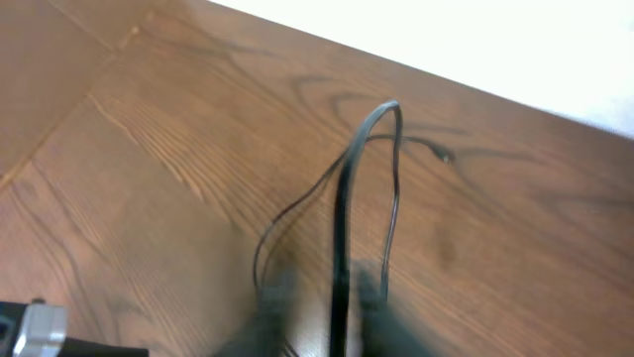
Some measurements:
Operator: The surface at (446, 324) to the surface at (320, 235), how far?
Robot: 7.1 in
Operator: closer one? the surface at (155, 223) / the surface at (320, 235)
Robot: The surface at (320, 235)
Operator: At what distance from the camera does the surface at (120, 243) appear?
Robot: 22.0 in
Operator: Estimate how far from the lens the surface at (446, 324) is.
Robot: 13.7 in
Operator: Give me the range from the camera to the surface at (259, 90).
Robot: 22.6 in
Operator: What's the depth to the surface at (251, 128)?
Robot: 21.6 in
